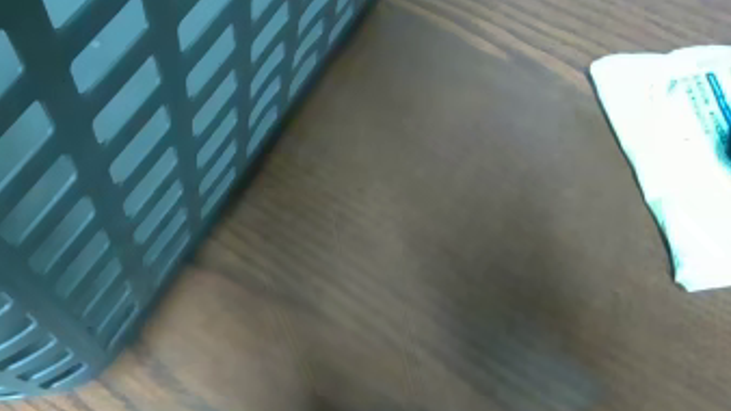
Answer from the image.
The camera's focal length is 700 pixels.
What distance separates point (x=308, y=76) from point (x=686, y=329)? Answer in cm.
Answer:
20.7 centimeters
Okay, how far behind point (x=61, y=299) does point (x=319, y=85) sit? Answer in cm.
Answer:
18.2 centimeters
What's the z-distance of point (x=117, y=135) from the camera? Answer in cm.
Answer:
18.2 centimeters
Need depth of point (x=686, y=329) from the camera. Answer in cm.
Answer:
33.6 centimeters
distance from point (x=74, y=128) to point (x=319, y=85)? Answer in cm.
Answer:
23.2 centimeters
